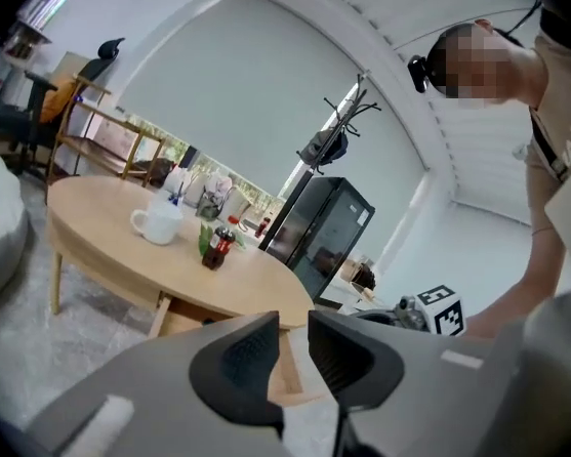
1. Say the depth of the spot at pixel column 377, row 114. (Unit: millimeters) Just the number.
1453
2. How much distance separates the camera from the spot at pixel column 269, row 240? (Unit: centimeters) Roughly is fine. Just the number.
93
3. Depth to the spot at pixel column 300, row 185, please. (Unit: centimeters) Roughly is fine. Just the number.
89
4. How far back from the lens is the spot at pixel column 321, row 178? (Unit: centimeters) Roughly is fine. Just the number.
108
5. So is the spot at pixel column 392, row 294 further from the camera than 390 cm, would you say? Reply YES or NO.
NO
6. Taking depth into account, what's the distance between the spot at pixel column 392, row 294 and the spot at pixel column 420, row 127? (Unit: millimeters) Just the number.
2514
